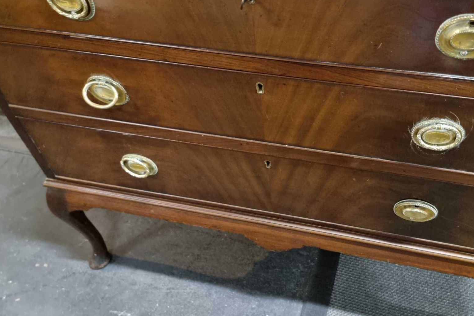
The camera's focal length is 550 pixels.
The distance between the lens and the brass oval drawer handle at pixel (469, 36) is 72.7 centimeters.
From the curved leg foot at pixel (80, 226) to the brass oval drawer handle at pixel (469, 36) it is 90.3 centimeters.
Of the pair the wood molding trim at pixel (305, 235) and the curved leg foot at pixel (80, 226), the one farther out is the curved leg foot.
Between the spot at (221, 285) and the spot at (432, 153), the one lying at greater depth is the spot at (221, 285).
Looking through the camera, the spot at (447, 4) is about 71.4 centimeters away.
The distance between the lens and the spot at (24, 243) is 138.4 centimeters.
